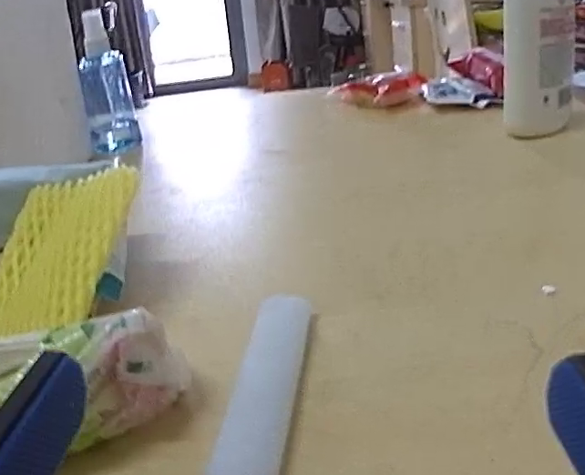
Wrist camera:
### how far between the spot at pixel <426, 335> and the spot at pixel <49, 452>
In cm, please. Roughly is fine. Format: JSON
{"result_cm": 17}

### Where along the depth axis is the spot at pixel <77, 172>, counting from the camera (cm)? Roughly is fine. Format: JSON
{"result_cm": 29}

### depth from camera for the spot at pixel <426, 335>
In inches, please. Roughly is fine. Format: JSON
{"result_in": 9}

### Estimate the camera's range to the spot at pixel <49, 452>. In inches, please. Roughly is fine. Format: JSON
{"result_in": 4}

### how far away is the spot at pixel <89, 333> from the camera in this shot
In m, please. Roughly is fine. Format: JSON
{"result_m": 0.18}

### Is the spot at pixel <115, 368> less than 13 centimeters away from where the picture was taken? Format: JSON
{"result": false}

